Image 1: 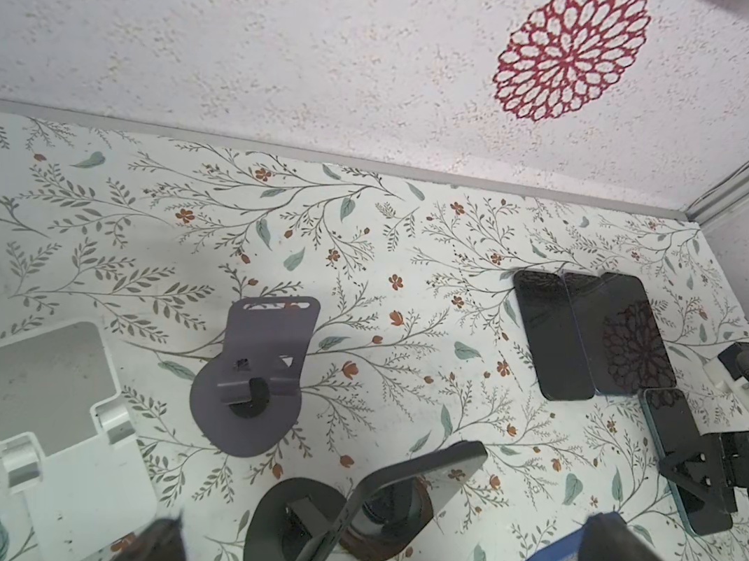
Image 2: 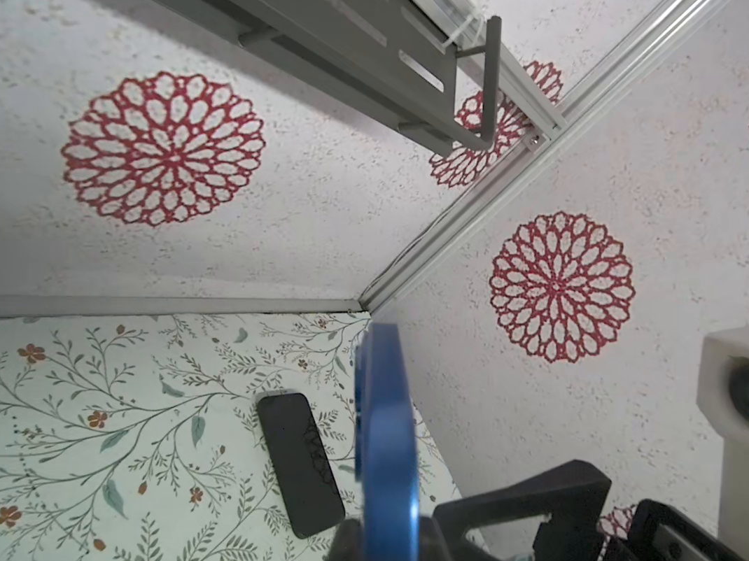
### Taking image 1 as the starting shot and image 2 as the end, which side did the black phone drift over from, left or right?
Right.

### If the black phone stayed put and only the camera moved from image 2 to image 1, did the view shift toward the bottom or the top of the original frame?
The bottom.

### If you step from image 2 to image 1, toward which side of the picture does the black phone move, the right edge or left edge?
Right edge.

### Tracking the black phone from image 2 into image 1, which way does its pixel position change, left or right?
Right.

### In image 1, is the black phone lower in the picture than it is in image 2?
No.

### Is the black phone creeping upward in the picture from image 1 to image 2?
No.

